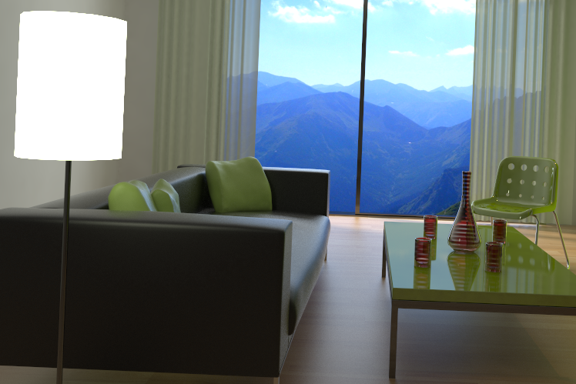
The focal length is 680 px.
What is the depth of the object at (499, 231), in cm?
369.8
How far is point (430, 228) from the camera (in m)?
3.720
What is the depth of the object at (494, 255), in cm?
299.0
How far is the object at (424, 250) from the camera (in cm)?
303.1
